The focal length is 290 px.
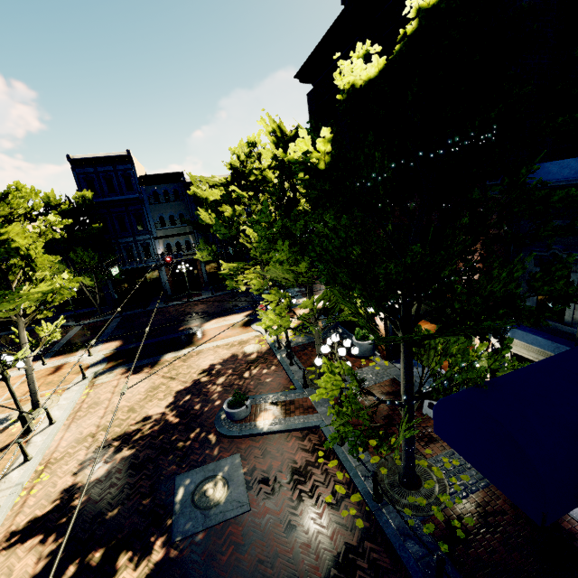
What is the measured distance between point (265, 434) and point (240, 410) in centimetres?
129

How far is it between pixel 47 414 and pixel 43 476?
3.14m

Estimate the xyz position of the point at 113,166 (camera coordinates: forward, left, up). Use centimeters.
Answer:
(2742, 1667, 1161)

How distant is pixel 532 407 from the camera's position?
4406 mm

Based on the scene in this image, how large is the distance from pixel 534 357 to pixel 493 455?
14.0 ft

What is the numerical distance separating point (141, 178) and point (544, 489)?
33237 millimetres

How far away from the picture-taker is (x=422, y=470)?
320 inches

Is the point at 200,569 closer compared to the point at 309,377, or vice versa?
the point at 200,569

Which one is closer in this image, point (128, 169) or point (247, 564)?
point (247, 564)

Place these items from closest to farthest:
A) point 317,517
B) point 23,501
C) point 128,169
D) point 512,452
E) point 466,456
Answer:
point 512,452
point 466,456
point 317,517
point 23,501
point 128,169

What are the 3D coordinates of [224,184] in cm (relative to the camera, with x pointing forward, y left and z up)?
(1543, 345, 557)

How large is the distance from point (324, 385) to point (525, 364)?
170 inches

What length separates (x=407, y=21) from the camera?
843 centimetres

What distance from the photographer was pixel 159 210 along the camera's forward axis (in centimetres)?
2970

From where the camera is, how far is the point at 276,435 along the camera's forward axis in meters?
10.3

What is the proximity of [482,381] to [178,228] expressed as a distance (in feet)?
101

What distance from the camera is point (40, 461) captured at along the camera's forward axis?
34.8 feet

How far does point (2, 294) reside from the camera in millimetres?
10750

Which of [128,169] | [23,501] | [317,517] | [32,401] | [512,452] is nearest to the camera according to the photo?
[512,452]

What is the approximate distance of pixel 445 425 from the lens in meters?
5.35

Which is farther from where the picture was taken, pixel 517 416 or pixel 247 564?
pixel 247 564

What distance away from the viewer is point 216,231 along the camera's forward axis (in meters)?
15.2

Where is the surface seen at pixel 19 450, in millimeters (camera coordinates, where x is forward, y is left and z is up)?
(11164, 10414, -6227)
